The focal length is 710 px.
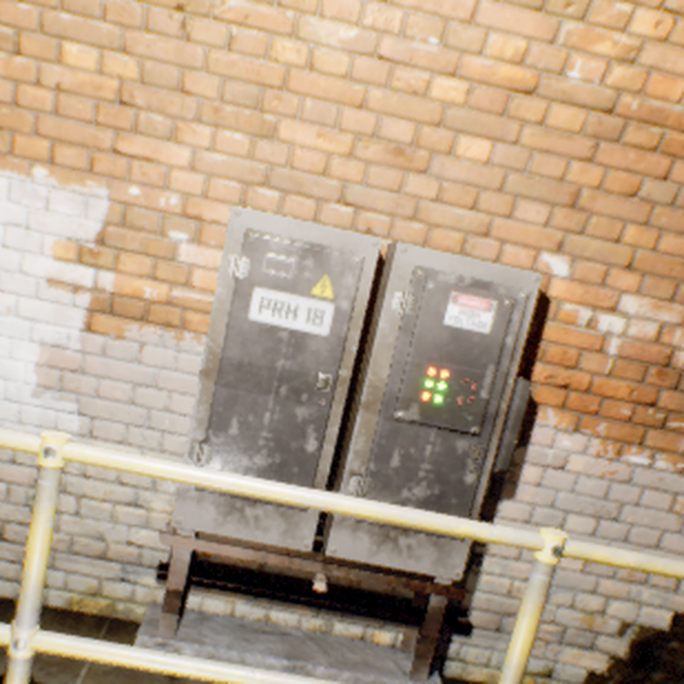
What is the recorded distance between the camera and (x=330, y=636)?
3.22 meters

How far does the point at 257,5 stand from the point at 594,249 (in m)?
1.65

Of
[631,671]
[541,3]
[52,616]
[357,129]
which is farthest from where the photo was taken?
[631,671]

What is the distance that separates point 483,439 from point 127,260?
164 cm

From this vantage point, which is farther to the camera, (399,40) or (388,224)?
(388,224)

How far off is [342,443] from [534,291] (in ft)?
3.37

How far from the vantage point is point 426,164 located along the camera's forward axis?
291cm

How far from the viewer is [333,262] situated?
8.96 feet

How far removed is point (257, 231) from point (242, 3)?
2.68 ft

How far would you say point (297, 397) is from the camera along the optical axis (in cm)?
278

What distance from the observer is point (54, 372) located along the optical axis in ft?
9.84

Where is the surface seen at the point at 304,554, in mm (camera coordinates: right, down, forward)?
(-174, 953, 3095)

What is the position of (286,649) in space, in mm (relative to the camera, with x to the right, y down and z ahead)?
(-248, 1355, 3015)

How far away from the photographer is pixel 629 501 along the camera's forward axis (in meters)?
3.28

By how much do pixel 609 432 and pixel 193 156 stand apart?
217cm

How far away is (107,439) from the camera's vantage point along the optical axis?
120 inches

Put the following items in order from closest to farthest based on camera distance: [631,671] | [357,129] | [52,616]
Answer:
[357,129], [52,616], [631,671]

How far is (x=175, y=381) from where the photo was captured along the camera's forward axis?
120 inches

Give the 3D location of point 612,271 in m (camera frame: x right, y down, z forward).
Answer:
(1.13, -0.29, 3.08)

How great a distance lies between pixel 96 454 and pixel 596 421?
232cm

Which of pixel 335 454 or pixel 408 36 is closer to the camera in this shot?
pixel 408 36

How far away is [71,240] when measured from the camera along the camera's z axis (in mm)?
2916

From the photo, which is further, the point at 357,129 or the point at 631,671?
the point at 631,671
